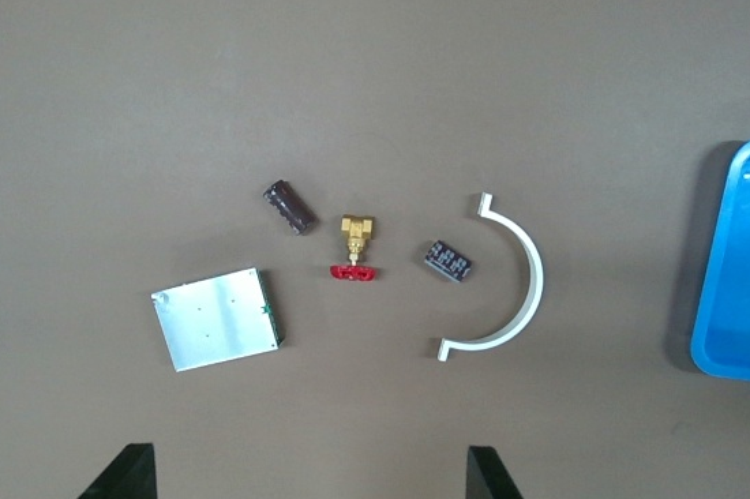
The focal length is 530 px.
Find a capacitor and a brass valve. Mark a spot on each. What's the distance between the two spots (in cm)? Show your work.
Capacitor: pixel (289, 206), depth: about 59.9 cm
Brass valve: pixel (355, 247), depth: about 59.9 cm
Offset in the image plane: about 8.7 cm
Depth offset = 59.9 - 59.9 = 0.0 cm
Total distance = sqrt(offset in the image plane^2 + depth offset^2) = sqrt(8.7^2 + 0.0^2) = 8.7 cm
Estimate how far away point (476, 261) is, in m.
0.617
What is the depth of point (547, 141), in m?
0.589
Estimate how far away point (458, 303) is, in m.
0.627
